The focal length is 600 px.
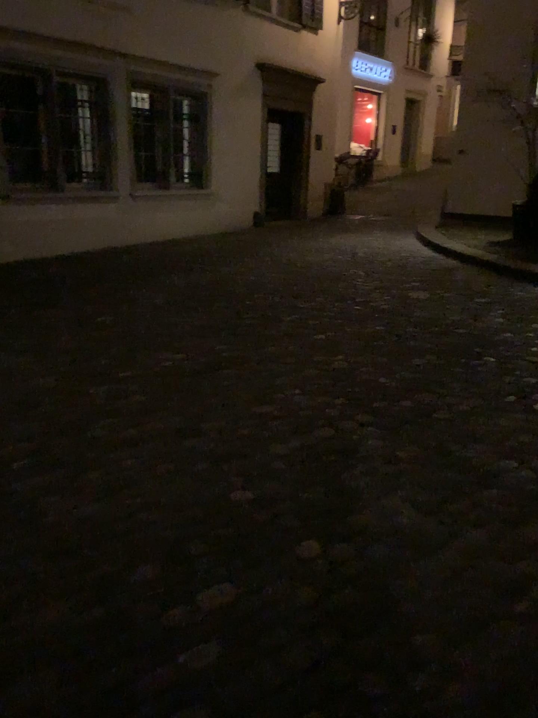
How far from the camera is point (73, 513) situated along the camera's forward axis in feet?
7.37

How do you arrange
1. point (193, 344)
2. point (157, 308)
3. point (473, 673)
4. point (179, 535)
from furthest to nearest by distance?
1. point (157, 308)
2. point (193, 344)
3. point (179, 535)
4. point (473, 673)

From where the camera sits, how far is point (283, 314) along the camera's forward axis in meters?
4.91

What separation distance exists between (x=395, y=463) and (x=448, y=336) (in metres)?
1.99

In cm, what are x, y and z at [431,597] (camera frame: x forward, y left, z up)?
(184, -51, -76)

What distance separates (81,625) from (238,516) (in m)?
0.69

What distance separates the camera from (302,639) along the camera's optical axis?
1.68 m

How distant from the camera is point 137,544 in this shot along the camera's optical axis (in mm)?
2076

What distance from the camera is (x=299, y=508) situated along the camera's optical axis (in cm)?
230

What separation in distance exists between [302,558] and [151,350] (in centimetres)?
227

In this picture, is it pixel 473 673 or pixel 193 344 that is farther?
pixel 193 344

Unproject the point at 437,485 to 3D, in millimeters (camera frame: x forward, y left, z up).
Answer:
(2457, -698, -553)

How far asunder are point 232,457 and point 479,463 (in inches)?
43.0

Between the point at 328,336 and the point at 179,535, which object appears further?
the point at 328,336

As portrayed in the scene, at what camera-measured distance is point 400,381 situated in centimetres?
351

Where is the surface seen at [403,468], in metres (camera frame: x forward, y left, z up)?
(2.58, -0.59, -0.51)

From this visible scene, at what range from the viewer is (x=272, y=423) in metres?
2.98

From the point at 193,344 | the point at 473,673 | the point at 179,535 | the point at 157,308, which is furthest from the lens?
the point at 157,308

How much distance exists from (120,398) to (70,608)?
1.55 metres

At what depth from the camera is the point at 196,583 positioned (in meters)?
1.90

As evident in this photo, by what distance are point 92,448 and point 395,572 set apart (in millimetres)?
1462

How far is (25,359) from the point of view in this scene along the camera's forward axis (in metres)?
3.80
